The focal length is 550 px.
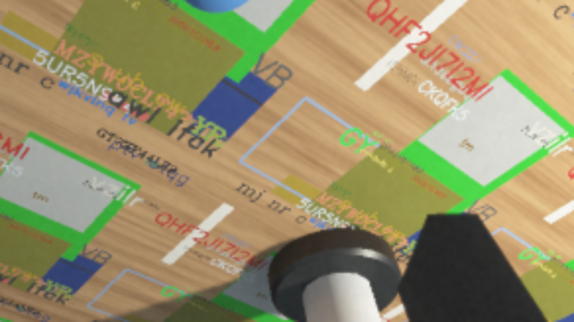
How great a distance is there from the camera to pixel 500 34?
290 mm

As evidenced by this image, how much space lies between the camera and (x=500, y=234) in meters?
0.399

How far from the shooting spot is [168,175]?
0.320 metres

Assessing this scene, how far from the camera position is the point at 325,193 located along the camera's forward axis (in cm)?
34.9

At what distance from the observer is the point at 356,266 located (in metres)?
0.369

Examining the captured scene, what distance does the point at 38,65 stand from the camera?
25.8 cm

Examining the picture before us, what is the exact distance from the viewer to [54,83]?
0.872ft

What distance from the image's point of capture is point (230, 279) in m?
0.396
